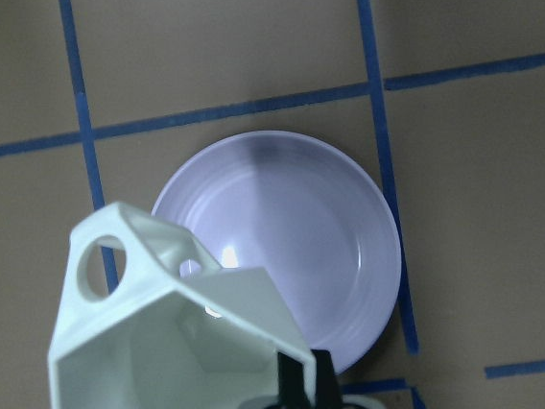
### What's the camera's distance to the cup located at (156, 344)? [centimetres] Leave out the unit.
18.4

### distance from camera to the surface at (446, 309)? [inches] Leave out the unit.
14.1

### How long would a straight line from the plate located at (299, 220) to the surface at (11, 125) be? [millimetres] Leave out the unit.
252

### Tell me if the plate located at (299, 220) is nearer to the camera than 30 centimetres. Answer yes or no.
no

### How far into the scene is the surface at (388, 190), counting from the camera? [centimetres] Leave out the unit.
35.5

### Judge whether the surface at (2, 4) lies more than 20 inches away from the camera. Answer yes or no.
no

